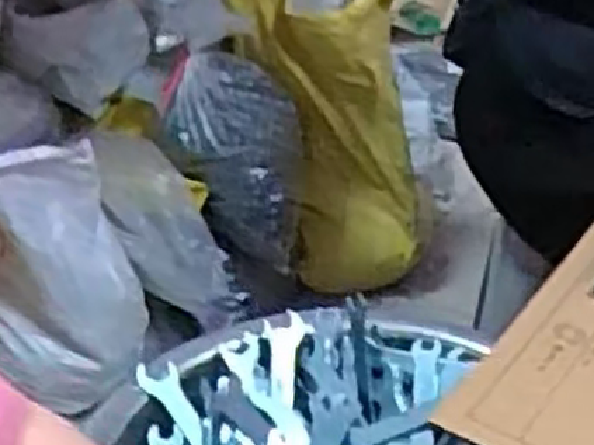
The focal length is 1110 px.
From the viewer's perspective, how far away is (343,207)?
2077 mm

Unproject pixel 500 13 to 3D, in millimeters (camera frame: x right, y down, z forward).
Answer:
(212, -217, 1135)

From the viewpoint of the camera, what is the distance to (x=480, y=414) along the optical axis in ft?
1.83

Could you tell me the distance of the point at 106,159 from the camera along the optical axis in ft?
6.02

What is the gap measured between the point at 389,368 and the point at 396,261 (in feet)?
3.82

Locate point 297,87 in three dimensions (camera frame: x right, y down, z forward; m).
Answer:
(0.002, -0.246, 2.026)

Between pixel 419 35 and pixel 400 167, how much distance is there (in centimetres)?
89.0

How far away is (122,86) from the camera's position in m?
2.00

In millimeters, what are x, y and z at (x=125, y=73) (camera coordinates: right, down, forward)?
(-298, -262, 1986)

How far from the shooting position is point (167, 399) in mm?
762

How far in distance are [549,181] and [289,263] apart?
30.49 inches

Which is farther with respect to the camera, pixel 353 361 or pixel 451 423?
pixel 353 361

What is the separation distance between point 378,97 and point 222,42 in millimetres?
336

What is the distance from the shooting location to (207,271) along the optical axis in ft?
5.72

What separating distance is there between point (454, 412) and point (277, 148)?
1.35 metres

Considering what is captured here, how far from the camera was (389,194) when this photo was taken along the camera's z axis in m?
1.94

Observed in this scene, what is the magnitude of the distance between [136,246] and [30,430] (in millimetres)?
1379

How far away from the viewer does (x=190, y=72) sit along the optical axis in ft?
6.13

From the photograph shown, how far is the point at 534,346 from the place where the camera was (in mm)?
610
